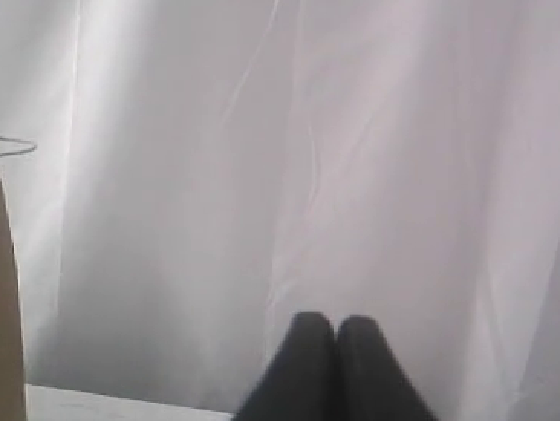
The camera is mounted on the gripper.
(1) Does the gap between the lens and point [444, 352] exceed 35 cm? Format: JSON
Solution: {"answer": true}
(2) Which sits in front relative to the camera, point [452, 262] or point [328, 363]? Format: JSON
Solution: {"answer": "point [328, 363]"}
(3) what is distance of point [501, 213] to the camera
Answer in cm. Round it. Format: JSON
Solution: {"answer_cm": 83}
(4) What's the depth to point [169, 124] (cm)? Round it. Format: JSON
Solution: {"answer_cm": 85}
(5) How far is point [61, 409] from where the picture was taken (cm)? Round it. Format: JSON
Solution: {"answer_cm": 82}
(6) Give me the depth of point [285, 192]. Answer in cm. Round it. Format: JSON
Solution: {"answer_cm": 85}
